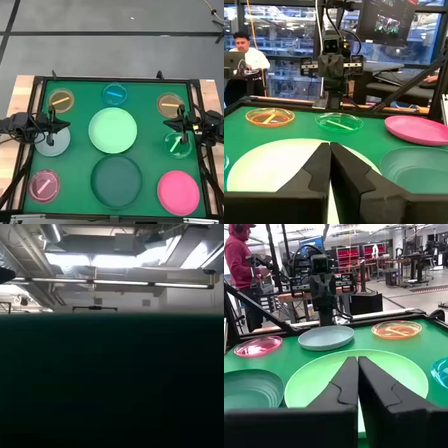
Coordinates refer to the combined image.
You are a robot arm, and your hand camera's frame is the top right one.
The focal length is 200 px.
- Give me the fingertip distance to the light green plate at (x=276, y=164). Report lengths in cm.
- Approximately 30.3 centimetres.
